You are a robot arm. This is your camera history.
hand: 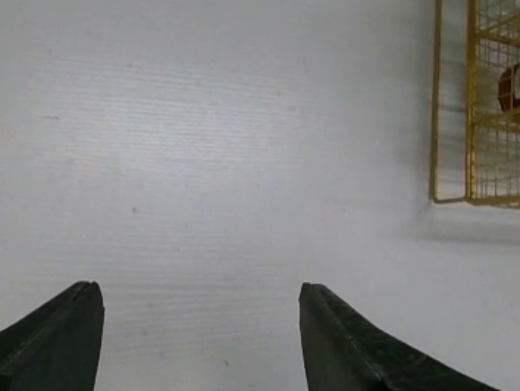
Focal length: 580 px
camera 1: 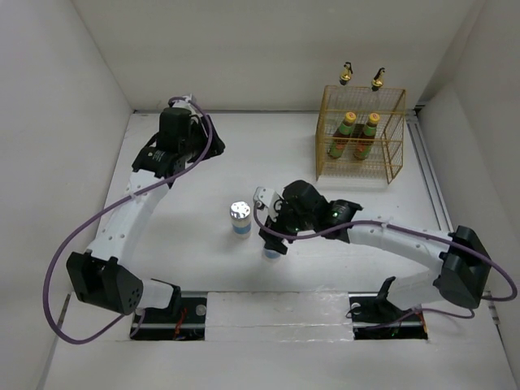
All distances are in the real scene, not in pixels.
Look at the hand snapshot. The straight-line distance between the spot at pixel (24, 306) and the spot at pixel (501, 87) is 42.3 cm.
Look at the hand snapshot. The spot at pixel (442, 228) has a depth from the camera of 52.0 cm.
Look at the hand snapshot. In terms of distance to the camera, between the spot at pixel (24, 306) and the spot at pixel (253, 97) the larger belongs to the spot at pixel (253, 97).
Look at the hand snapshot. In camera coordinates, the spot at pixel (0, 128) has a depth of 35.7 cm.
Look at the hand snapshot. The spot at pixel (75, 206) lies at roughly 37.5 cm from the camera.
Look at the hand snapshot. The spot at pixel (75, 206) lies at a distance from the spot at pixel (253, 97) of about 15.7 cm.
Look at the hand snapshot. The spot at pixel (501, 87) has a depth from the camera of 51.2 cm.
